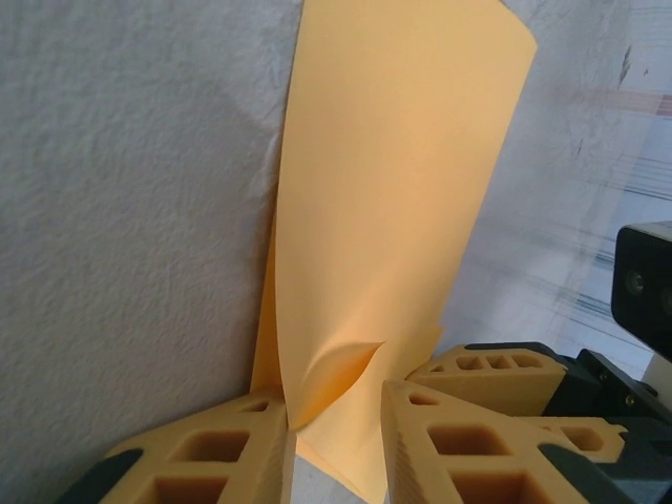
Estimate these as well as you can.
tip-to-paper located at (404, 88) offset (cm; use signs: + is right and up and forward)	(1.6, 6.4, 3.1)
